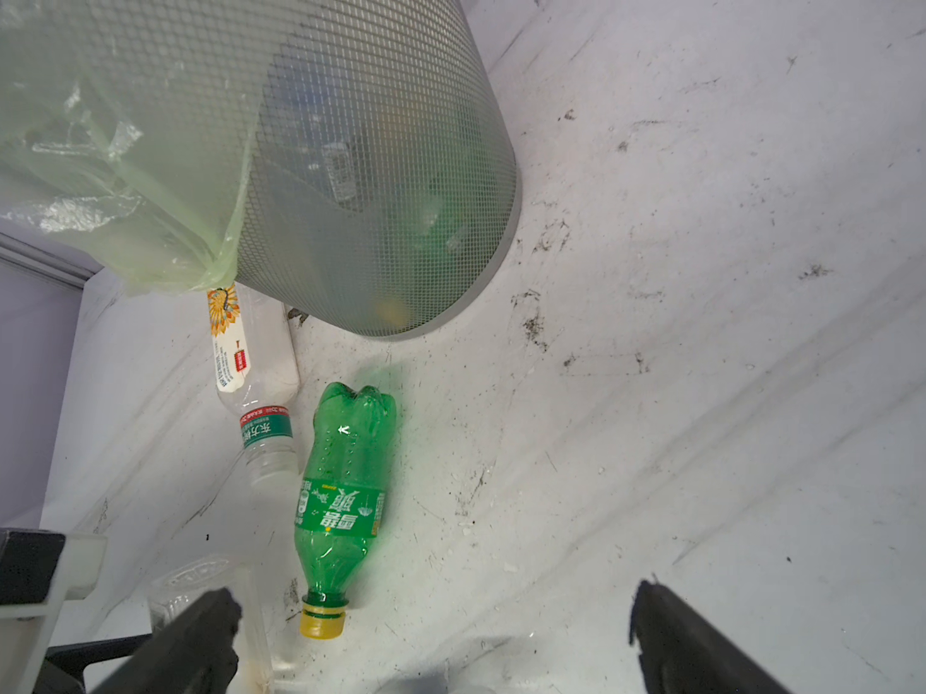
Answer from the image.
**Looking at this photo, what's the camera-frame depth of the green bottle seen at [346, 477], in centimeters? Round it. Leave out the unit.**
29

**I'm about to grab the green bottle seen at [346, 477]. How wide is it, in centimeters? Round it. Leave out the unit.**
6

